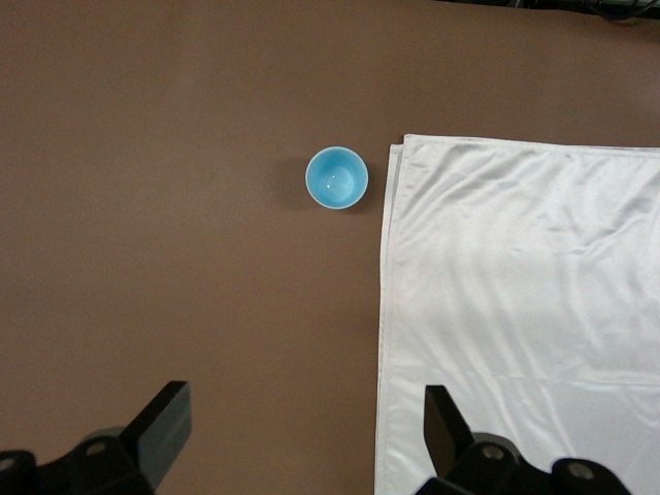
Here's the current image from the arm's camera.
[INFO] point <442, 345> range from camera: 593 mm
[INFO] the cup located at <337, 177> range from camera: 574 mm
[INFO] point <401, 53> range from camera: 565 mm
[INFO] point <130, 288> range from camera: 584 mm
